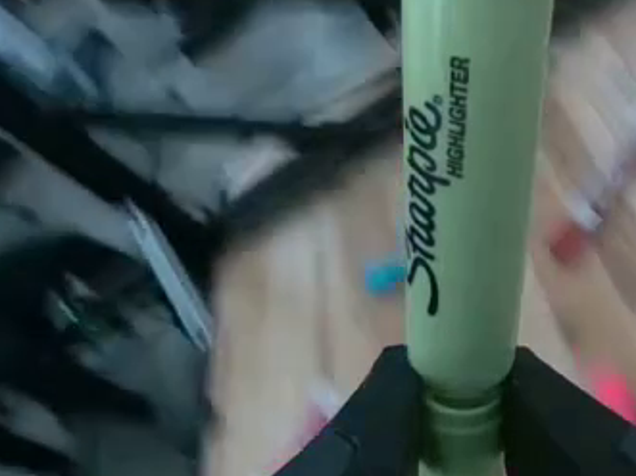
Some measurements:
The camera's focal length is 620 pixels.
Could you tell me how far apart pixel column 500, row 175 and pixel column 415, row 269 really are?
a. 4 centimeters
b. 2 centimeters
b

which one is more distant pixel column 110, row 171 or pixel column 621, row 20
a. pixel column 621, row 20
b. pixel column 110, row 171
b

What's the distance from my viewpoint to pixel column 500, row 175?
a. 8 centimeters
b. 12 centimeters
a

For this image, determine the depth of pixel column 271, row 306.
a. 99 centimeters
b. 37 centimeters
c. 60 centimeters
c

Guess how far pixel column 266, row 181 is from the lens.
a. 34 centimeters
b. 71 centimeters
b

